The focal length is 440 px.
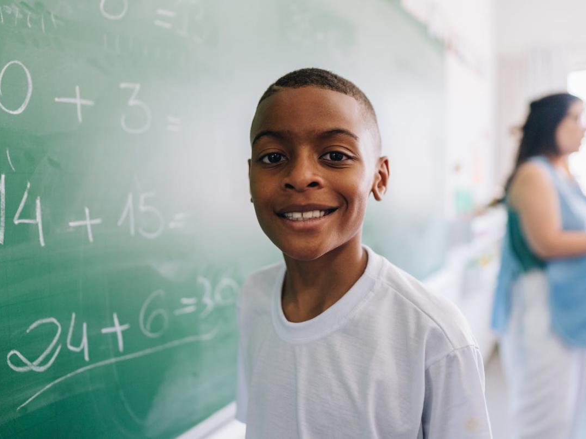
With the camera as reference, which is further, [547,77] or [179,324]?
[547,77]

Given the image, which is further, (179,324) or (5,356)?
(179,324)

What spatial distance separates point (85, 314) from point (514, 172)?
5.07 ft

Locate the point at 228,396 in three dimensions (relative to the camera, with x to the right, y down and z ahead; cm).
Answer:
(-16, 43, 107)

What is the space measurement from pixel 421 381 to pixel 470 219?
2.28 m

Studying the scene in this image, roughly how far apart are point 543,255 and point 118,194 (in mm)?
1368

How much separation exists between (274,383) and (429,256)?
5.60 feet

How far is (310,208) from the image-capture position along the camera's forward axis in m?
0.58

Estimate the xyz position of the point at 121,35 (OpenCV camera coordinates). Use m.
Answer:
(-0.31, -0.34, 0.81)

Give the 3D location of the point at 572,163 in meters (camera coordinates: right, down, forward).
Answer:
(2.42, -0.49, 3.74)

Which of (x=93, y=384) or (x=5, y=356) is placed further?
(x=93, y=384)

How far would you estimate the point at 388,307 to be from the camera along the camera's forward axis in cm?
63

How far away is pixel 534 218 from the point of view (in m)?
1.47

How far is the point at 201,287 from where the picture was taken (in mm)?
988

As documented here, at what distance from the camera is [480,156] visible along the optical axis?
10.9ft

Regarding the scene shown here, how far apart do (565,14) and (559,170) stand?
274 cm

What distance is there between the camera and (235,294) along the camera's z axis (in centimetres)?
109

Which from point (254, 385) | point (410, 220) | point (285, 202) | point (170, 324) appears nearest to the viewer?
point (285, 202)

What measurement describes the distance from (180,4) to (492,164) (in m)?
3.55

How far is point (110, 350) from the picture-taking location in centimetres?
81

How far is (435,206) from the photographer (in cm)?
224

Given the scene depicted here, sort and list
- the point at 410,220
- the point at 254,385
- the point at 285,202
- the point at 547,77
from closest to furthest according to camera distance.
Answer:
the point at 285,202, the point at 254,385, the point at 410,220, the point at 547,77

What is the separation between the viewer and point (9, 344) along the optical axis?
671 mm
